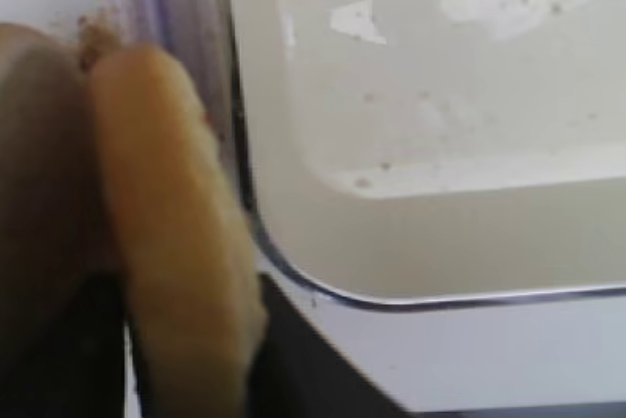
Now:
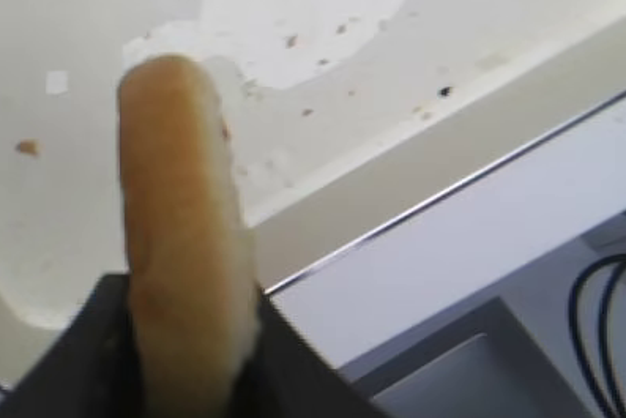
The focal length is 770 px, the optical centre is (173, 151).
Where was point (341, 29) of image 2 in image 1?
out of view
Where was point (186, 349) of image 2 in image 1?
moved
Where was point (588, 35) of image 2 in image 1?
out of view
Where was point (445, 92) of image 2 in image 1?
out of view
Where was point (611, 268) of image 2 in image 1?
out of view
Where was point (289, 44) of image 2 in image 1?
out of view
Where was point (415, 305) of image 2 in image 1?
out of view
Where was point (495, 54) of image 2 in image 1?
out of view
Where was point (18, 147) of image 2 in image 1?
out of view
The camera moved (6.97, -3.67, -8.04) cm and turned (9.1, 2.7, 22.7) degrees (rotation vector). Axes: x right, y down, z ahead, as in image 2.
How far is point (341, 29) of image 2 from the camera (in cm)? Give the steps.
Match in image 1: out of view, so can't triangulate
Estimated depth ≈ 23.3 cm
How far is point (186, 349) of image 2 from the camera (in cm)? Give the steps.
Match in image 1: it moved, so can't triangulate
Estimated depth ≈ 8.9 cm
